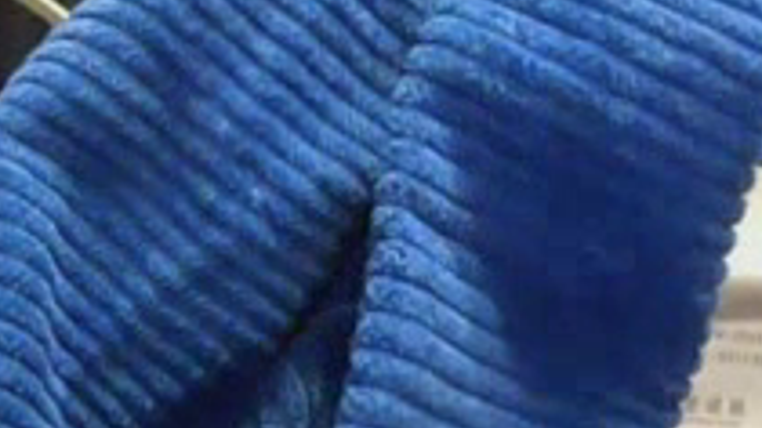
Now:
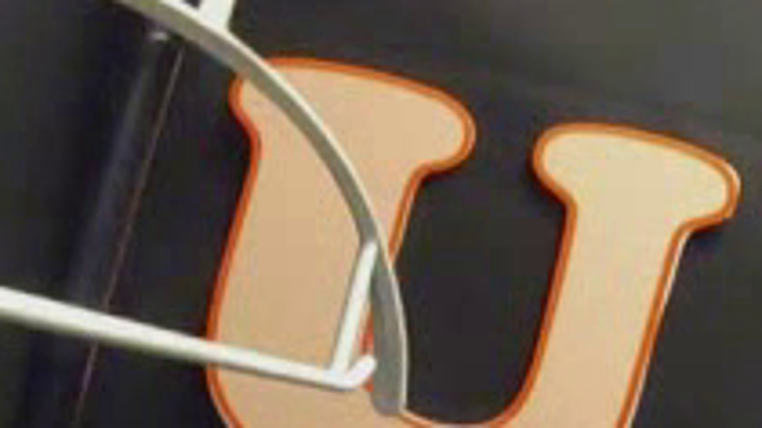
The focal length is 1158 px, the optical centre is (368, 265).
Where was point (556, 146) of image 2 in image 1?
hidden
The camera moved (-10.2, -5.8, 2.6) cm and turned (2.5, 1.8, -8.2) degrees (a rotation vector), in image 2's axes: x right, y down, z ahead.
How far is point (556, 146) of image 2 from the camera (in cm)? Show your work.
Match in image 1: hidden, so can't triangulate
Estimated depth: about 70.1 cm
